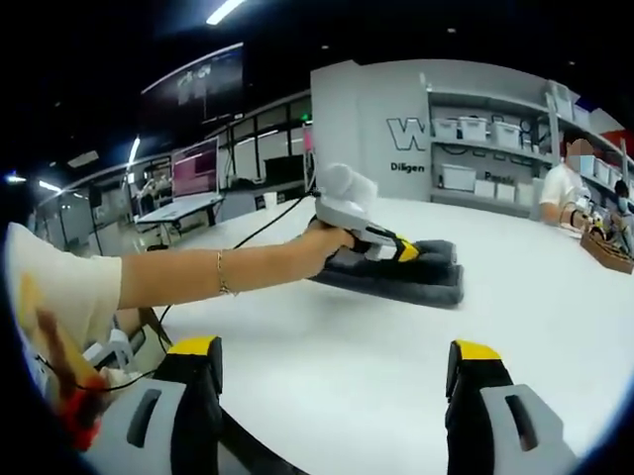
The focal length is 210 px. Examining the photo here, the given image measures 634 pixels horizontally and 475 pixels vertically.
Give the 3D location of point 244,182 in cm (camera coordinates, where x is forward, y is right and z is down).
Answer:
(285.7, -124.8, -95.4)

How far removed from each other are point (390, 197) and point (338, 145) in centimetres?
104.5

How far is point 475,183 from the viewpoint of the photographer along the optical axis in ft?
5.77

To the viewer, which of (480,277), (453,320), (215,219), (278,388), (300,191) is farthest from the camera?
(300,191)

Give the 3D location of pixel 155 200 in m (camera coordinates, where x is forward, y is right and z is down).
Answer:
(3.049, -3.444, -0.917)

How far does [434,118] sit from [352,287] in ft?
8.93

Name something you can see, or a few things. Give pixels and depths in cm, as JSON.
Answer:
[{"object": "towel", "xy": [417, 277], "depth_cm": 32.2}]

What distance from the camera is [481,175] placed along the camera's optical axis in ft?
6.58

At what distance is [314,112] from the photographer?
104.51 inches

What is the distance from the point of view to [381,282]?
0.33 meters

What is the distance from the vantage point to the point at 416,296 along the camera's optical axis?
0.995ft

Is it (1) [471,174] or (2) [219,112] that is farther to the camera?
(1) [471,174]

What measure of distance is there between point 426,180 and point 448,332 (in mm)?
2658

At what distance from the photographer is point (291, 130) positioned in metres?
3.56

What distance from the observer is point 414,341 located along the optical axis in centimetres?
23.0

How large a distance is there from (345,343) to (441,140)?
2168 mm

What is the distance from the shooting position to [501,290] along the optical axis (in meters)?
0.29

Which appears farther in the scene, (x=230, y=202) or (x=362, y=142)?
(x=362, y=142)
